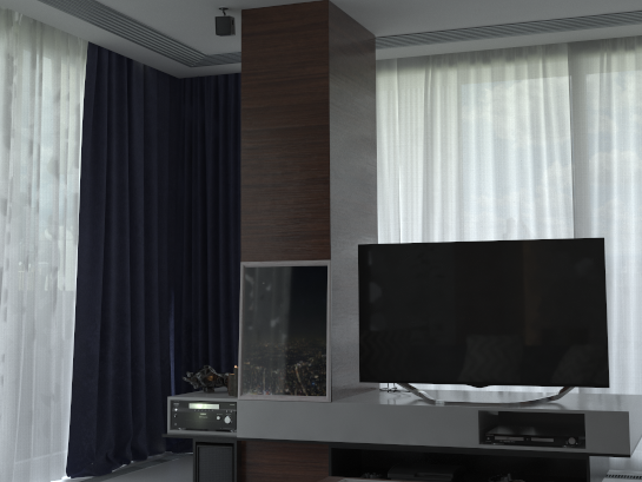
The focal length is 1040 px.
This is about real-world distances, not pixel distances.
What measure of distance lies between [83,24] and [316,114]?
4.90 feet

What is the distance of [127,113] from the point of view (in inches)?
262

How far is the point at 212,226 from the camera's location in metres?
7.05

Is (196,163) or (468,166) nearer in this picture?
(468,166)

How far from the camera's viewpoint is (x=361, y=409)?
5099 millimetres

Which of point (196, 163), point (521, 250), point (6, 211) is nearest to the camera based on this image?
point (521, 250)

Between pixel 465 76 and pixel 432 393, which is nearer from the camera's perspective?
pixel 432 393

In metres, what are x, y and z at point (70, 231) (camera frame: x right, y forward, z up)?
(-1.46, 6.06, 0.06)

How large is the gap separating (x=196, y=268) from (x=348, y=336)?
1.93m

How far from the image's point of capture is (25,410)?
18.5 feet

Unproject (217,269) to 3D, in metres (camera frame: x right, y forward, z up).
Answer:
(-0.70, 7.08, -0.19)

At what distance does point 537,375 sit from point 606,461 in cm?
72

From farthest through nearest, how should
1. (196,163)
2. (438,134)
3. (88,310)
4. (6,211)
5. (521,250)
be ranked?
(196,163)
(438,134)
(88,310)
(6,211)
(521,250)

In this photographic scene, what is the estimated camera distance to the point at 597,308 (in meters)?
4.93

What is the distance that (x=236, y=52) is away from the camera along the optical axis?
6.44 m

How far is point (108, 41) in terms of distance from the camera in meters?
6.17

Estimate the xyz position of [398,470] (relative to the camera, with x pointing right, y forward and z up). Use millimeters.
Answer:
(374, 5056, -1102)

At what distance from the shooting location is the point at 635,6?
5503 mm

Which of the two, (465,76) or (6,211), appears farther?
(465,76)

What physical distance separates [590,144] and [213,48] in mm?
2374

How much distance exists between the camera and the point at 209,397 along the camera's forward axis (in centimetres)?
547

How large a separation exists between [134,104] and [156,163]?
44 centimetres

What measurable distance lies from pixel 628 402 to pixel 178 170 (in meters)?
3.49
